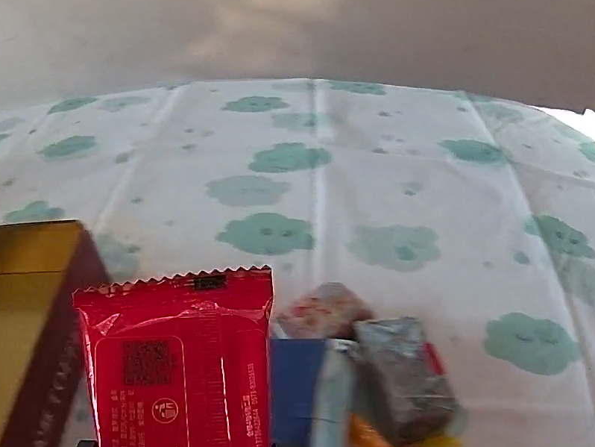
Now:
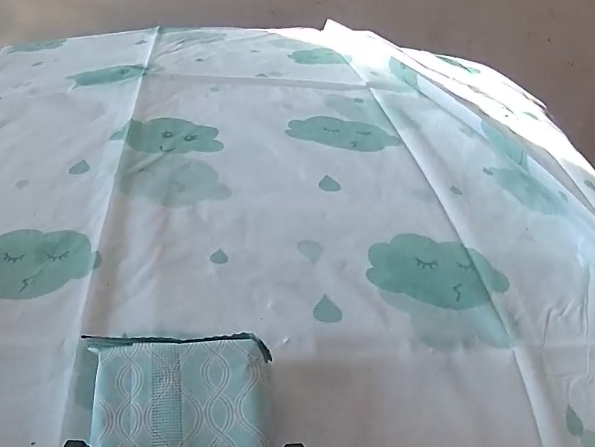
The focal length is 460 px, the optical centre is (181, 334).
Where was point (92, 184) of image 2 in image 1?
[540, 276]
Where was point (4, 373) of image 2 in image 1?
[558, 429]
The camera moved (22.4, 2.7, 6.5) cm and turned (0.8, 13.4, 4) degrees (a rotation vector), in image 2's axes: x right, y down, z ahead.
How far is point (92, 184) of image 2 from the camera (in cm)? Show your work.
Match in image 1: (540, 276)
Lens distortion: too large to triangulate
Depth ≈ 22.6 cm
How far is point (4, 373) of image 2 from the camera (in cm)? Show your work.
Match in image 1: (558, 429)
Lens distortion: too large to triangulate
Depth ≈ 16.0 cm
